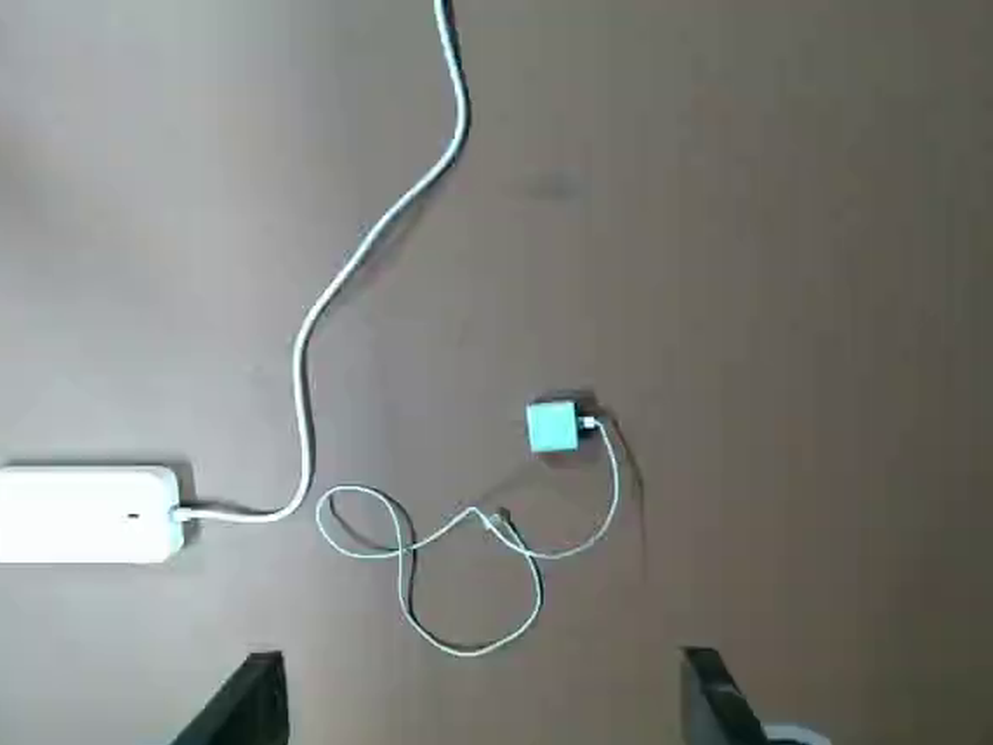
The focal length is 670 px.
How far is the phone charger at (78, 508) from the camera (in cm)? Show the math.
Physical size ≈ 9.2 cm
Edges: (78, 466), (78, 561)
Apparent size = 561 - 466 = 95 px
Depth = focal length · physical size / apparent size = 670 · 9.2 / 95 = 64.9 cm
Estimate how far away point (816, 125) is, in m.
0.57
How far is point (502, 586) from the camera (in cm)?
65.2
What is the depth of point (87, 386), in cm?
62.9
